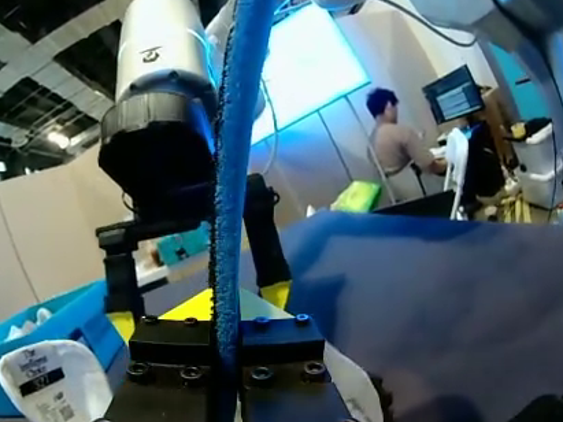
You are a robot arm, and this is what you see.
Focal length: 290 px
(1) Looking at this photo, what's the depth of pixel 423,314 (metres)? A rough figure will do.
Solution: I'd estimate 0.27 m.
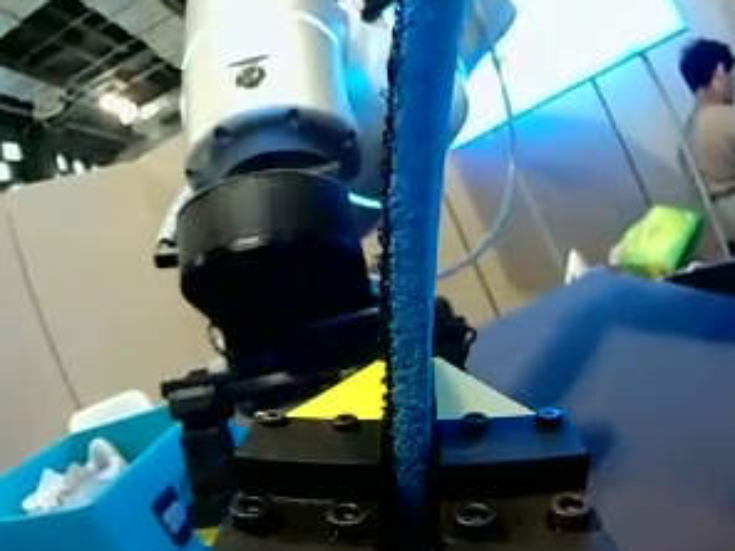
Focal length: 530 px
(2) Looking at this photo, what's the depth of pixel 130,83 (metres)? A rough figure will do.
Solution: I'd estimate 7.80 m.
